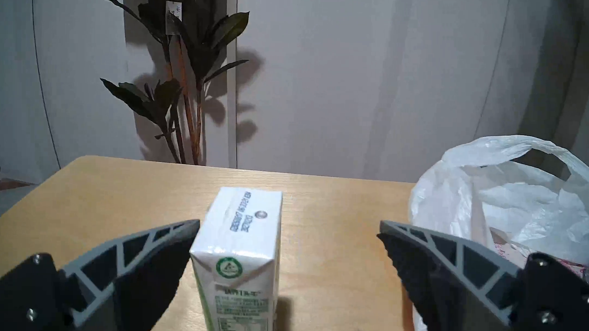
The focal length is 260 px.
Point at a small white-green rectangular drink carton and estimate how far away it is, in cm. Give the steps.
Position in the image: (234, 252)
Edges: (196, 281), (277, 285)
Size in pixels = sqrt((277 - 196)^2 + (285 - 281)^2) = 81 px
Real size ≈ 3.5 cm
Depth = focal length * real size / size in pixels = 260 * 3.5 / 81 = 11.2 cm
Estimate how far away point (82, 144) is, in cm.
155.5
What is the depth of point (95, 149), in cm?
156.5
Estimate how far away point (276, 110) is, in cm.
150.4
